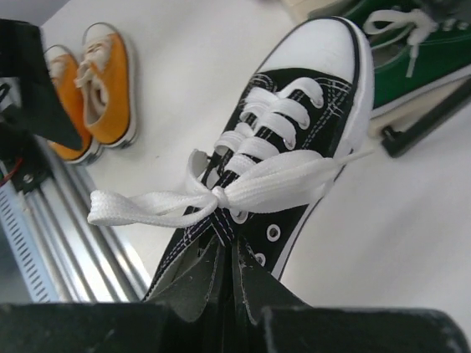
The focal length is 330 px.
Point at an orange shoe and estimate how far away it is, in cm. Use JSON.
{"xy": [104, 80], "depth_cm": 48.6}
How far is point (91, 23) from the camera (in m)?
0.636
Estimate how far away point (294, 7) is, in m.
0.467
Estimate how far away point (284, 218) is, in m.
0.158
